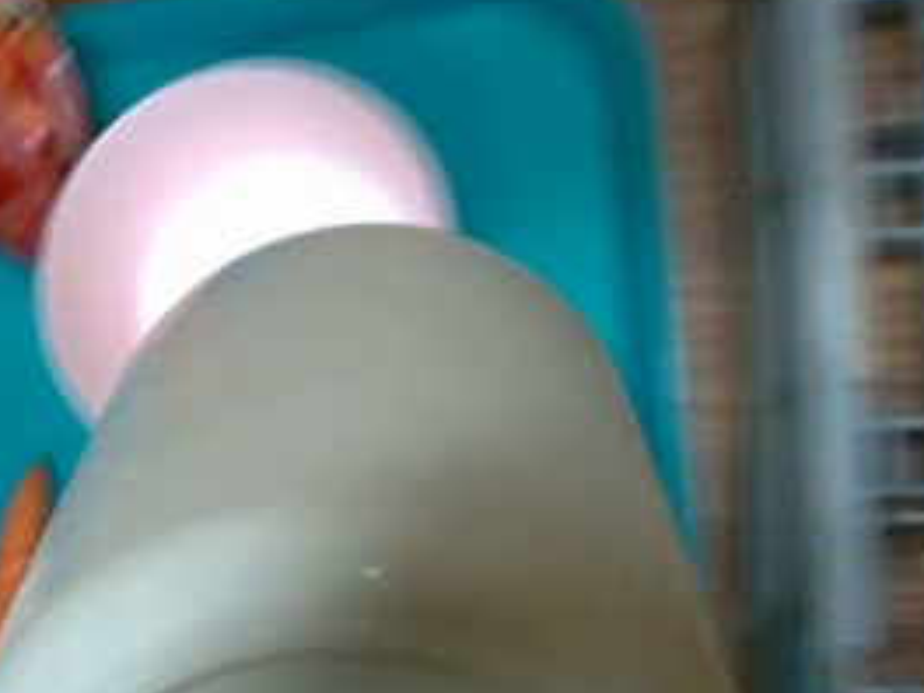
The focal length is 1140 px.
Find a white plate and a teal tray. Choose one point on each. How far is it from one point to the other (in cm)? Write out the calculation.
White plate: at (264, 152), depth ≈ 34.1 cm
Teal tray: at (481, 29), depth ≈ 36.2 cm
Offset across the image ≈ 8.1 cm
Depth offset = 36.2 - 34.1 = 2.1 cm
Total distance = √(offset across the image² + depth offset²) = √(8.1² + 2.1²) = 8.4 cm
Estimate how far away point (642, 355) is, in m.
0.334
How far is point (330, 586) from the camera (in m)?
0.074
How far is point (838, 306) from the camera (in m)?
0.231
